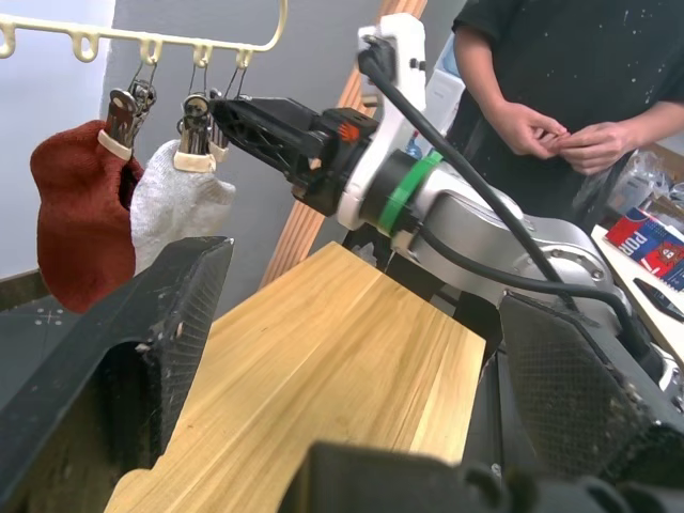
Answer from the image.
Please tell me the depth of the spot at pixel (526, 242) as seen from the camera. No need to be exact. Roughly 19cm from the viewpoint.
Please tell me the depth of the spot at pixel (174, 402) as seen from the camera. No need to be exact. Roughly 7cm from the viewpoint.
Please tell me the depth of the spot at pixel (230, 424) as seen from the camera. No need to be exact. Roughly 36cm from the viewpoint.
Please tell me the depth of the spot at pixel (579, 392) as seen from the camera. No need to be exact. Roughly 7cm from the viewpoint.
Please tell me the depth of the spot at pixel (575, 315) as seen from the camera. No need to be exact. Roughly 8cm from the viewpoint.
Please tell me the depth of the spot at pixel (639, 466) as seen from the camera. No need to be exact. Roughly 6cm from the viewpoint.
